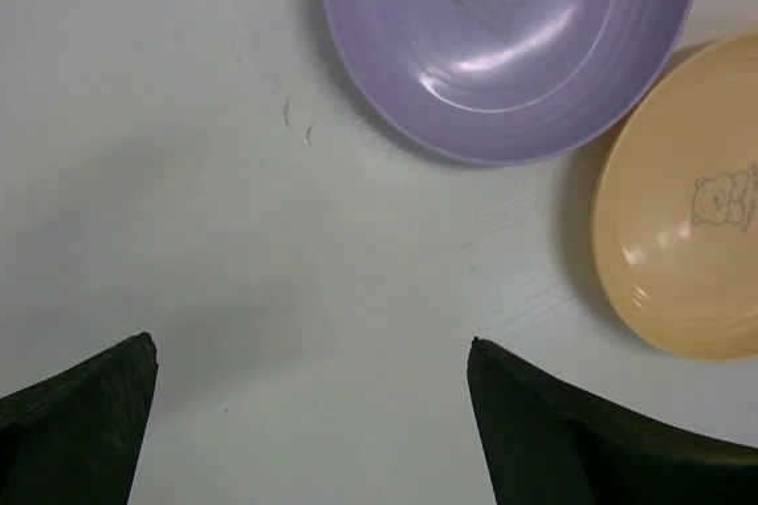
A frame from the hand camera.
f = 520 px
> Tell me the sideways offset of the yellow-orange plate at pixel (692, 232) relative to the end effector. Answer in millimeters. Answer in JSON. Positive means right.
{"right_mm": 233}
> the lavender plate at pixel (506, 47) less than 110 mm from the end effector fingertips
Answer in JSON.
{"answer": false}
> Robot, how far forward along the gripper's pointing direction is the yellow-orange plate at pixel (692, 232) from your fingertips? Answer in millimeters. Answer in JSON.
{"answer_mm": 153}
